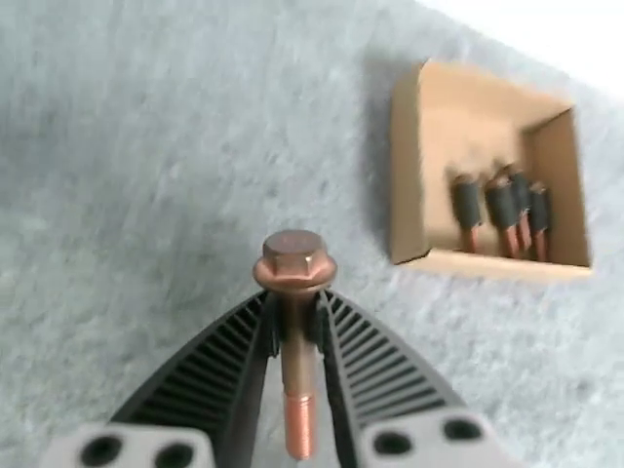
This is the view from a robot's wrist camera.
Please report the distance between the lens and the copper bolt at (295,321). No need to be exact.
approximately 5 inches
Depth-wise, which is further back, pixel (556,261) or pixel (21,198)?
pixel (556,261)
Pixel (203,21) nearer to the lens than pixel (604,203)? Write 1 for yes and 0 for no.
1
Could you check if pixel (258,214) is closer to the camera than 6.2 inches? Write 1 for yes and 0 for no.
0
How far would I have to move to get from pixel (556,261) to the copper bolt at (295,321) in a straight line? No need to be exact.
approximately 13 inches
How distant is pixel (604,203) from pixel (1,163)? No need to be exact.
approximately 20 inches
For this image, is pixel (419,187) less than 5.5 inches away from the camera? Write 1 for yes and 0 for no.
0
